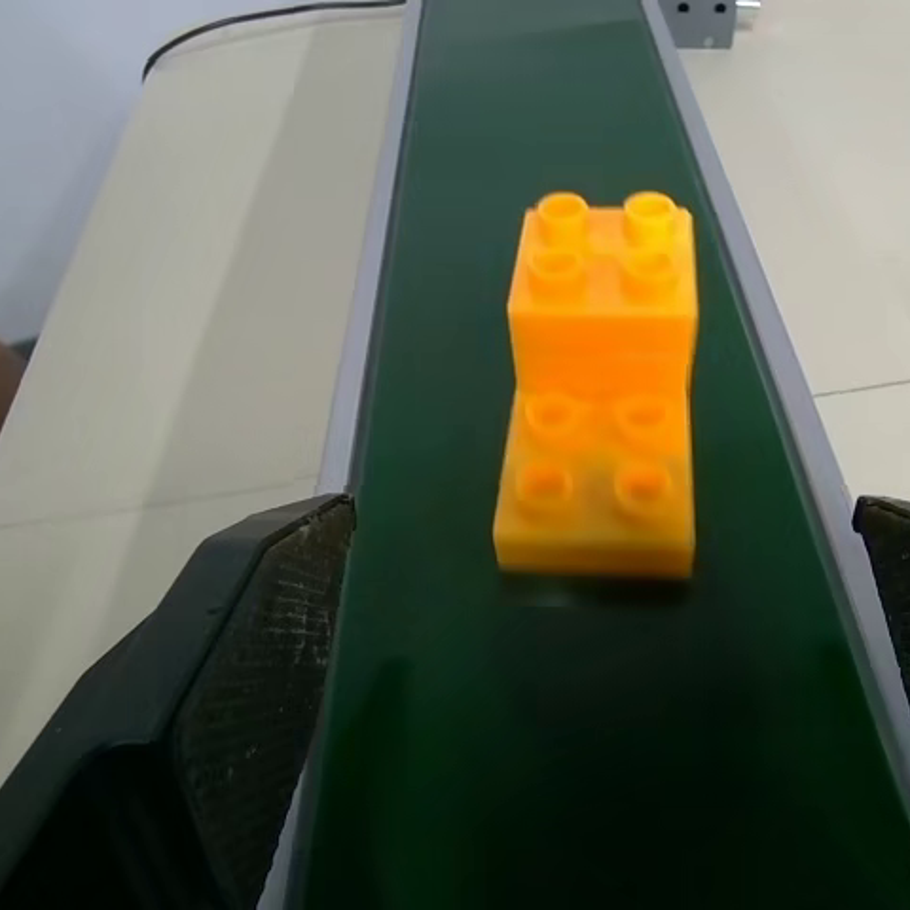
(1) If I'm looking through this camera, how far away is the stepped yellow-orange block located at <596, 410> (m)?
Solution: Somewhere near 0.116 m.
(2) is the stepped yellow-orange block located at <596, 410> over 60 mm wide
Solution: No
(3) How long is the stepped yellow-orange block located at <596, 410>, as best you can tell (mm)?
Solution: 61 mm.
